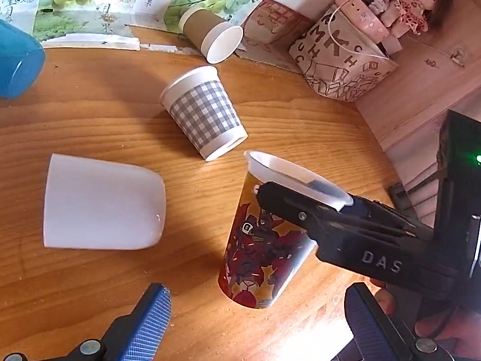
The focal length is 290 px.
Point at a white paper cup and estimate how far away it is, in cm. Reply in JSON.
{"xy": [197, 100], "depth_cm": 27.0}
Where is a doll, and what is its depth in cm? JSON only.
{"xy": [415, 0], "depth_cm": 42.6}
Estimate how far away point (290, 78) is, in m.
0.54
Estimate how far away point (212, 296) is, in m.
0.25
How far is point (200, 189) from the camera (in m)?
0.30
